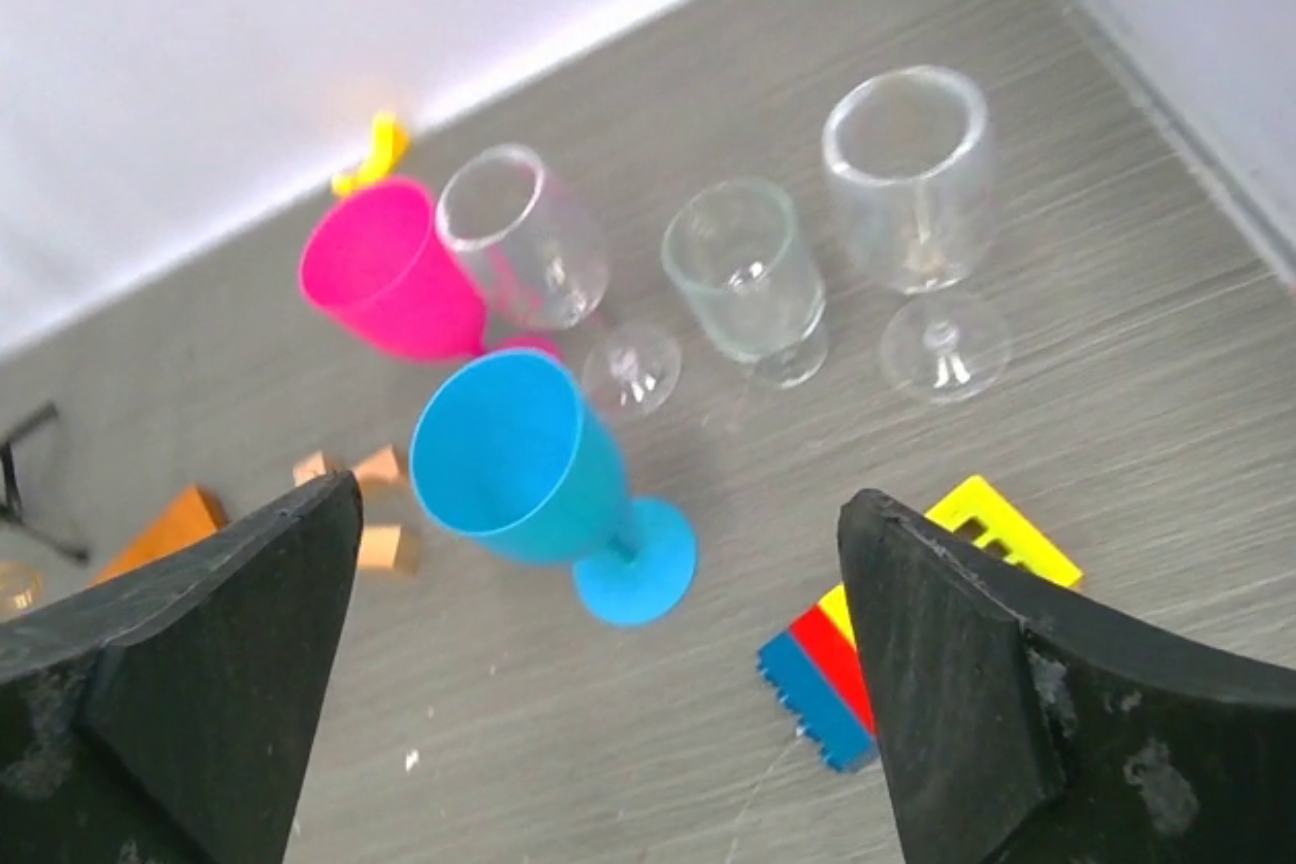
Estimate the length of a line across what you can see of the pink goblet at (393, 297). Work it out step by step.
Physical size ≈ 10.0 cm
Edge pixels: (343, 198), (425, 359)
Apparent size = √((425 − 343)² + (359 − 198)²) = 181 px
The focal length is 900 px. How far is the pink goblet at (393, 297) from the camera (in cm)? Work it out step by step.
Depth = focal length × physical size / apparent size = 900 × 10.0 / 181 = 49.7 cm
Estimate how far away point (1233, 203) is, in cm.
46.3
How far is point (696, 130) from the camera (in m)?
0.640
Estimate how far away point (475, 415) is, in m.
0.407
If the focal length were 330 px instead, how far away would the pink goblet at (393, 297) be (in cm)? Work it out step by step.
Depth = focal length × physical size / apparent size = 330 × 10.0 / 181 = 18.2 cm
